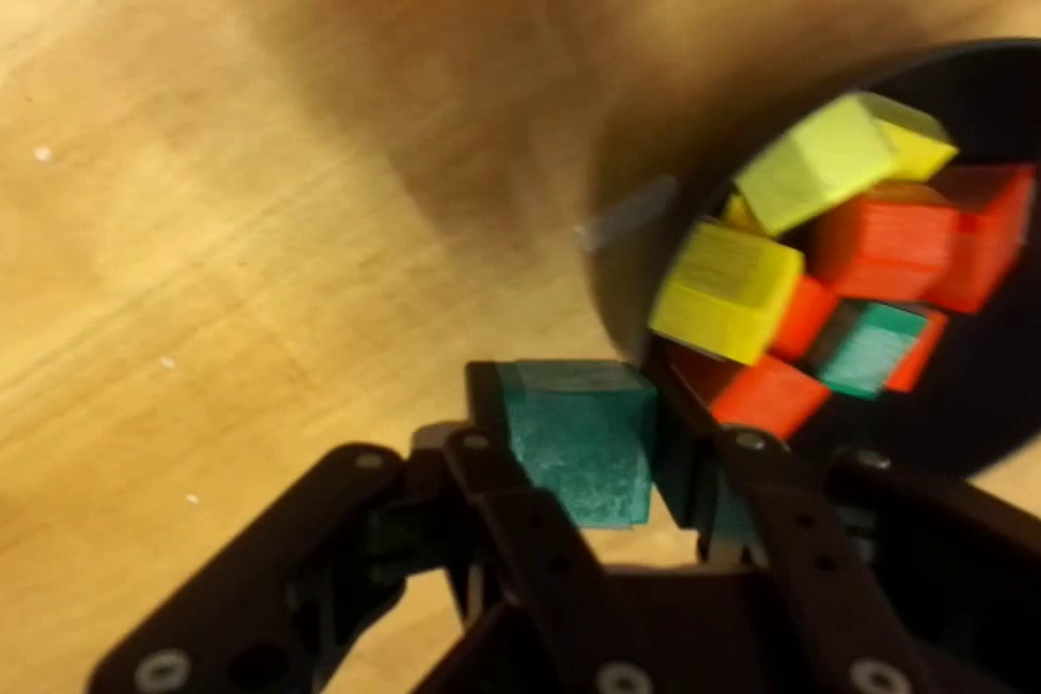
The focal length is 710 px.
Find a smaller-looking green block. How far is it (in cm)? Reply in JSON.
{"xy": [875, 350], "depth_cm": 24.4}
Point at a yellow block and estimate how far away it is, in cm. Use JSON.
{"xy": [726, 294], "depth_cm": 22.3}
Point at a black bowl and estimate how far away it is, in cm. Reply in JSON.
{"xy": [1004, 106], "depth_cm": 21.2}
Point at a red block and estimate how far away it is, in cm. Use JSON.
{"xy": [889, 242], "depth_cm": 22.1}
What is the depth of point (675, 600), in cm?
9.0
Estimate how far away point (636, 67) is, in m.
0.240
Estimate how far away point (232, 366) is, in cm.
28.8
